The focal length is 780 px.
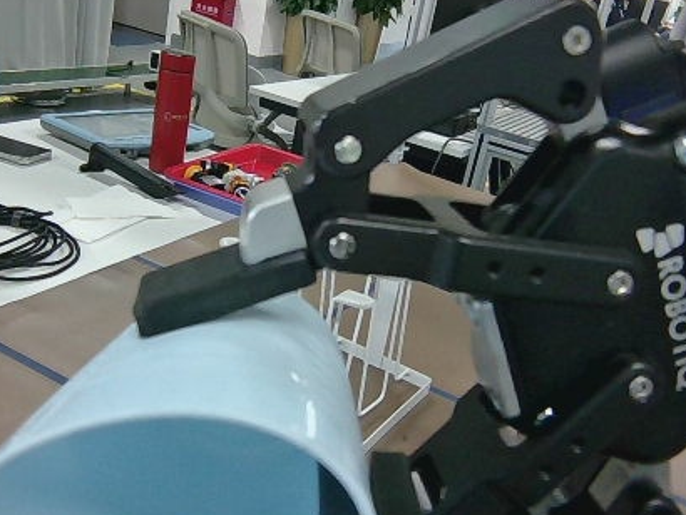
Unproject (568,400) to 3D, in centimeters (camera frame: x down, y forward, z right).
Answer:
(3.2, 17.6, 5.0)

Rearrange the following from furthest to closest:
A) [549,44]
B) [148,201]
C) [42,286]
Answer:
[148,201] > [42,286] > [549,44]

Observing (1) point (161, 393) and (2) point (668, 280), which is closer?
(1) point (161, 393)

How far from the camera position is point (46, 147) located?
1395mm

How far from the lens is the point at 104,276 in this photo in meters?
0.85

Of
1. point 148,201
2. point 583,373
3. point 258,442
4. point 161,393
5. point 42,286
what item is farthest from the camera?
point 148,201

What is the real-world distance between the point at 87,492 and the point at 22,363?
1.822 feet

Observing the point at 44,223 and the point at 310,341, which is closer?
the point at 310,341

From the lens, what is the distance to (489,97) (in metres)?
0.15

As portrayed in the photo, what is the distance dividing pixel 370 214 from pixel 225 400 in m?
0.06

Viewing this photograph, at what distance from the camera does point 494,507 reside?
0.586 feet

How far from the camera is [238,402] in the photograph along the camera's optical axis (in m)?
0.13

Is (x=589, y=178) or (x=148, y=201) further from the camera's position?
(x=148, y=201)

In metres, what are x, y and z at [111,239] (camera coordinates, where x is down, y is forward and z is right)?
(-0.026, 1.118, -0.337)

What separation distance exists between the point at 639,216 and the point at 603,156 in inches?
0.62

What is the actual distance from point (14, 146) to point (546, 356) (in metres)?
1.38

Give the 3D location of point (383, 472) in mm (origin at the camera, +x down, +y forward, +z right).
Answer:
(41, 149, 8)

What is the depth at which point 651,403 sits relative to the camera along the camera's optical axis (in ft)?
0.57

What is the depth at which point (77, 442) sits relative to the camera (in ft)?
0.54

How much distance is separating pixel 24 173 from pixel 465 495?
1256 millimetres

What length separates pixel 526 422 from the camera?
0.18 metres

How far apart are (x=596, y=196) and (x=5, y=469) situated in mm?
131

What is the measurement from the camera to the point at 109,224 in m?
1.16
